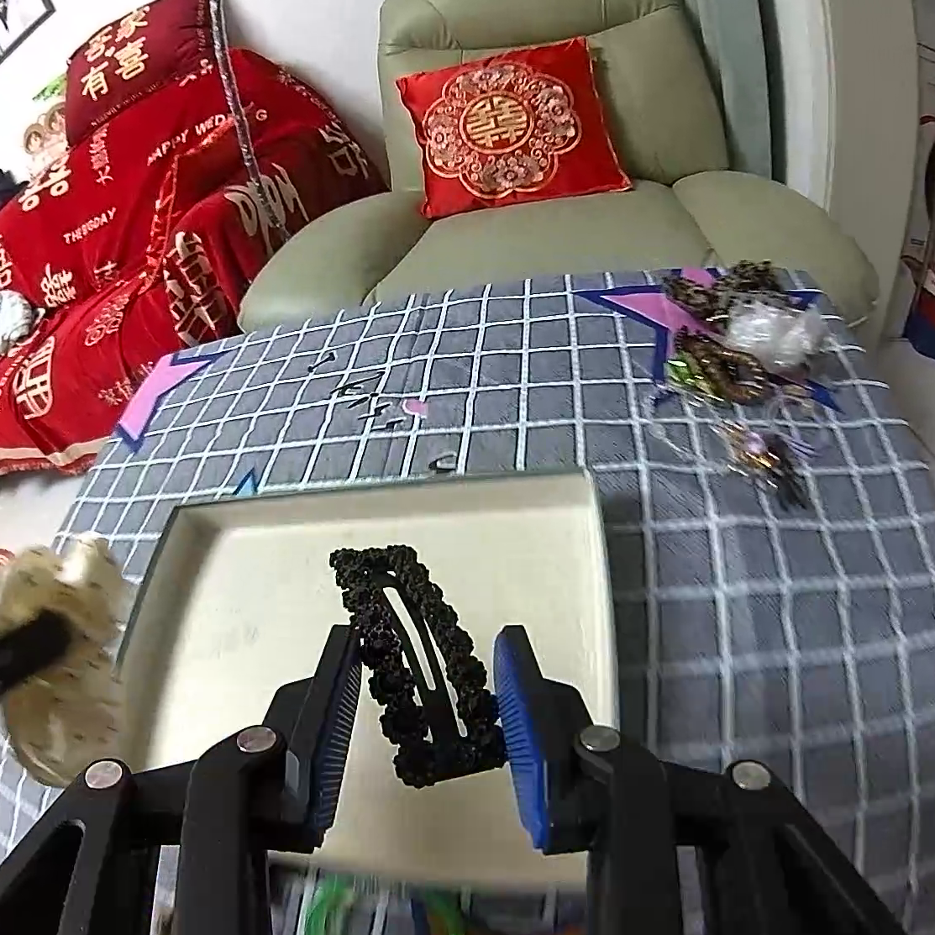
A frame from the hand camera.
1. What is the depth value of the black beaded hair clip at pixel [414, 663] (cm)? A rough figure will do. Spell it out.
twelve centimetres
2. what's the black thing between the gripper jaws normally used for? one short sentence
It's a hair clip, used to hold hair in place.
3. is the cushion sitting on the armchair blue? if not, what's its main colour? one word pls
Red
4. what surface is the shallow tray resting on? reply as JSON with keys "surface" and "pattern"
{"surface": "cloth-covered table", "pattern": "grey and white check"}
